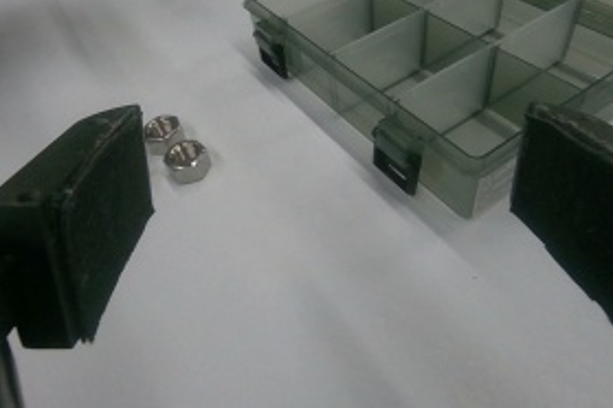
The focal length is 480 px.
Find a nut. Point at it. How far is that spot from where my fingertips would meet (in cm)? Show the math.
Where the fingertips would meet: pixel (335, 172), depth ≈ 11.2 cm
Nut: pixel (187, 159), depth ≈ 25.4 cm
Ahead = object depth - fingertip depth = 25.4 - 11.2 = 14.2 cm
Right of the fingertips ≈ -6.7 cm
Down from the fingertips ≈ 0.1 cm
Total distance = √(ahead² + right² + down²) = √(14.2² + (-6.7)² + 0.1²) = 15.7 cm
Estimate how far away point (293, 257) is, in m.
0.208
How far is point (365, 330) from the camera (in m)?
0.180
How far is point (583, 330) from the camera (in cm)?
16.7
